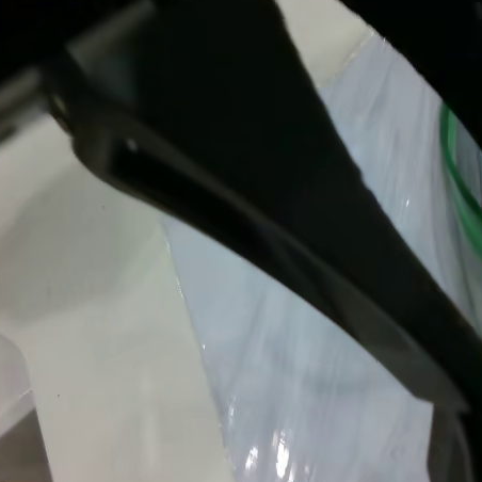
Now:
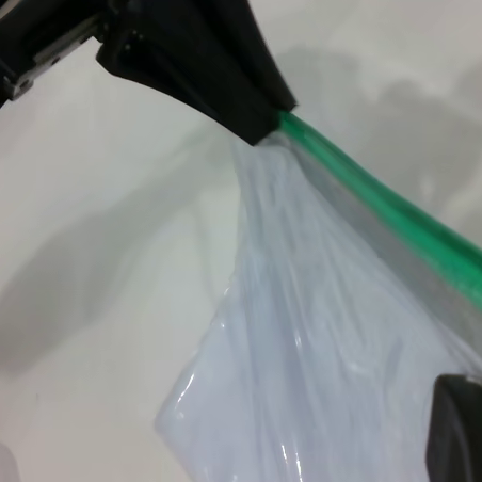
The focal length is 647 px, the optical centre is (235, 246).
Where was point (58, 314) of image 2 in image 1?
[80, 204]
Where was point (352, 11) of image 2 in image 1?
out of view
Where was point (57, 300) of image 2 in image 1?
[78, 188]
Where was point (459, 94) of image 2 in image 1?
out of view
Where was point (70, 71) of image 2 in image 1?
out of view
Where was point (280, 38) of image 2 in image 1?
out of view
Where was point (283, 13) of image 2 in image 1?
out of view
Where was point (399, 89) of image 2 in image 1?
out of view
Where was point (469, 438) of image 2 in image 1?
on the gripper
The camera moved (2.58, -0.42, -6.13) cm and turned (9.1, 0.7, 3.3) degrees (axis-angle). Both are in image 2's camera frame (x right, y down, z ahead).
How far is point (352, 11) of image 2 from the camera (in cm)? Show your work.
In image 1: out of view, so can't triangulate
Estimated depth: about 45.2 cm
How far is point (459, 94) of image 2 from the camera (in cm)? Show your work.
In image 1: out of view, so can't triangulate
Estimated depth: about 36.8 cm
